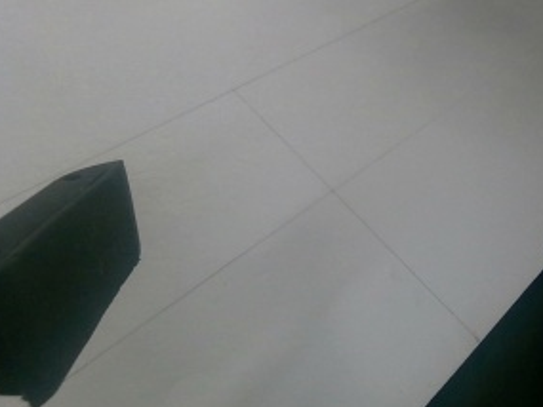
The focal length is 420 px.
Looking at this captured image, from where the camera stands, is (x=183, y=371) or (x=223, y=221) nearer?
(x=183, y=371)

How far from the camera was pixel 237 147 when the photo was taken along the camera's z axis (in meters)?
0.241

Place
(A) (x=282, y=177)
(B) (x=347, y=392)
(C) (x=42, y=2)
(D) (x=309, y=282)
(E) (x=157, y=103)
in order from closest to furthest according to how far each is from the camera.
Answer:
1. (B) (x=347, y=392)
2. (D) (x=309, y=282)
3. (A) (x=282, y=177)
4. (E) (x=157, y=103)
5. (C) (x=42, y=2)

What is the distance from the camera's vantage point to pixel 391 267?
0.208 m

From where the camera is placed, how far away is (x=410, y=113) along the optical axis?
0.264 meters

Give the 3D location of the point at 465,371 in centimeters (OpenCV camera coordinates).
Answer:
(9.1, 7.9, 18.3)

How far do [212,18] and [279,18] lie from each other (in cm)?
4.7

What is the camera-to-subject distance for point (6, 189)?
0.219 m

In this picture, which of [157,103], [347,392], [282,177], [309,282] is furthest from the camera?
[157,103]

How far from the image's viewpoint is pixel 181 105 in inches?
10.01

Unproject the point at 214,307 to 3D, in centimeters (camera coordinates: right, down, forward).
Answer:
(-2.6, 4.8, 19.4)

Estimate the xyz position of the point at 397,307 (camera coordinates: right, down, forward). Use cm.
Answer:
(6.2, 5.1, 19.8)

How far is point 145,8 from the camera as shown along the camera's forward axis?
29.6 centimetres

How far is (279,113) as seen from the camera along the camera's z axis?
0.257m

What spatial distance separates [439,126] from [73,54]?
0.766 ft

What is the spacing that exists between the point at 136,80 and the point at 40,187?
0.085 meters

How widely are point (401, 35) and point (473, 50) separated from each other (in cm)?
5.7

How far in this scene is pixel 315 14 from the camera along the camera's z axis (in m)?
0.308

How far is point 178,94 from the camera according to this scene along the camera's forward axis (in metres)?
0.259

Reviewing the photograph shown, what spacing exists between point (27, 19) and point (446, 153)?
27.8 cm

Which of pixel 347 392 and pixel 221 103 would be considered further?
pixel 221 103

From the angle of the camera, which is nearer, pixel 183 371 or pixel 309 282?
pixel 183 371

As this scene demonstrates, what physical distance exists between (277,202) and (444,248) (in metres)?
0.094
